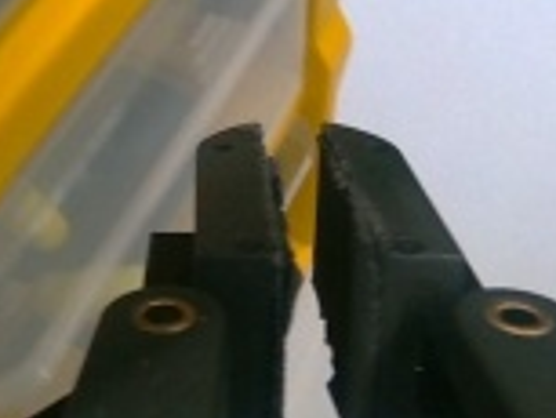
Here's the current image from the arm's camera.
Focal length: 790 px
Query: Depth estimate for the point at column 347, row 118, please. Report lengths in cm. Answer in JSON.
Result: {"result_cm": 34.8}
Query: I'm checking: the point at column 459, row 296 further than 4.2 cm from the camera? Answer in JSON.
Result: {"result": true}
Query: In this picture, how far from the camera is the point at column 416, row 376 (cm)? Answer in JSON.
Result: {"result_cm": 8.2}
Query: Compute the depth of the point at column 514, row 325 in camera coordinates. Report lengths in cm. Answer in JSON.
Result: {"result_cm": 7.5}
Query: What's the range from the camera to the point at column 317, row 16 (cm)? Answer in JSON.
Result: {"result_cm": 19.3}
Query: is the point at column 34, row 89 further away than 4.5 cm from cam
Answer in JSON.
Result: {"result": true}
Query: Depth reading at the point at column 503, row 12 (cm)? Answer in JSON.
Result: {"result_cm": 37.8}
